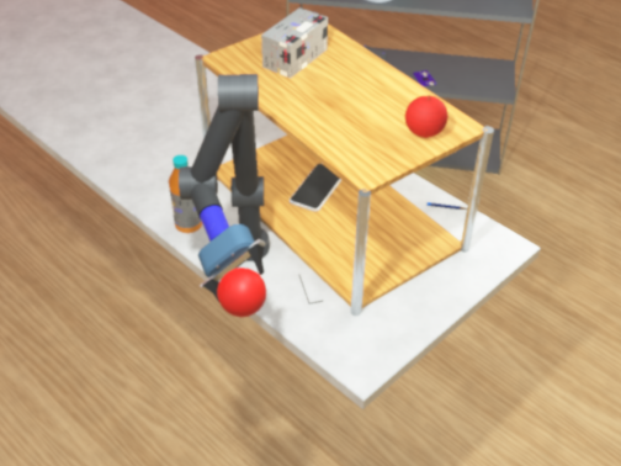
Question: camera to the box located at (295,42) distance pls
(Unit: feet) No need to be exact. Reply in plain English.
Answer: From where the picture was taken, the box located at (295,42) is about 5 feet away.

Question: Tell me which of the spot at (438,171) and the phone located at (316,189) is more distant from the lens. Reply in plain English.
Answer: Given the spot at (438,171) and the phone located at (316,189), the farther one from the lens is the spot at (438,171).

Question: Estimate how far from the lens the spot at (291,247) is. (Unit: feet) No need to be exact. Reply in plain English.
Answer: The spot at (291,247) is at a depth of 6 feet.

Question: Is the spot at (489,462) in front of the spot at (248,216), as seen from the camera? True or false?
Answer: false

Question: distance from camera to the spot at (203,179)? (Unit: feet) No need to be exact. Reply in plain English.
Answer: Seen from the camera, the spot at (203,179) lies at a depth of 5 feet.

